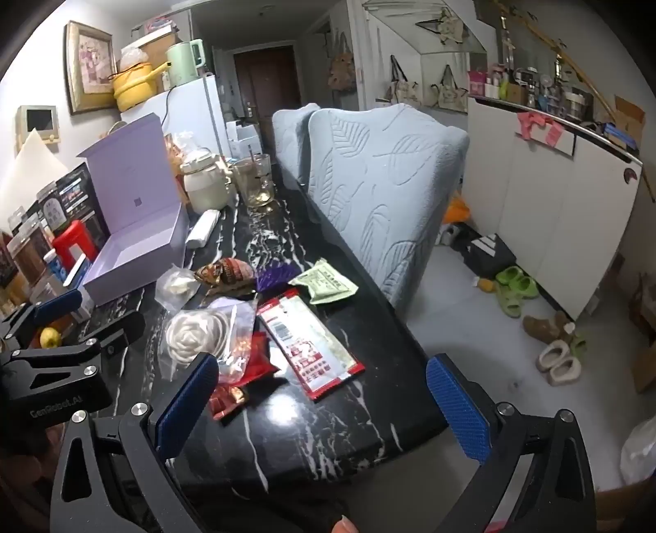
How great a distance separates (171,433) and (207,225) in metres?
0.48

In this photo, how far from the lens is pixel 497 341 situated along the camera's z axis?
0.97m

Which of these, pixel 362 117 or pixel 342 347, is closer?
pixel 342 347

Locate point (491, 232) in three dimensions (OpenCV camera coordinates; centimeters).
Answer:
(110.2, -31.1, 136.2)

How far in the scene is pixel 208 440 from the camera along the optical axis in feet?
0.61

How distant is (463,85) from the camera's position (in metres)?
1.59

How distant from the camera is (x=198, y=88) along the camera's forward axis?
812mm

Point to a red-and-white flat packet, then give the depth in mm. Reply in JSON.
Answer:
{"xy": [311, 348], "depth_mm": 246}

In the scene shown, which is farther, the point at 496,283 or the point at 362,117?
the point at 496,283

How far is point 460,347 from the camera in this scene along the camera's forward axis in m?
0.99

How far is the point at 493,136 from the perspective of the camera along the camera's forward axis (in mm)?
1061

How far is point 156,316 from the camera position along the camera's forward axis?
0.32 meters

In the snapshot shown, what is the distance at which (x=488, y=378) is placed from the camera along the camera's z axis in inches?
33.33

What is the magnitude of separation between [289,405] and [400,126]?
433 mm

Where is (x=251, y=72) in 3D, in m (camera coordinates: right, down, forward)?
(-1.056, -3.095, 2.710)

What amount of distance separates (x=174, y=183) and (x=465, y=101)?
2544 millimetres

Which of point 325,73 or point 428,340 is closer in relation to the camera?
point 428,340

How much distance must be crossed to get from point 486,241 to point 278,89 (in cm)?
357.2
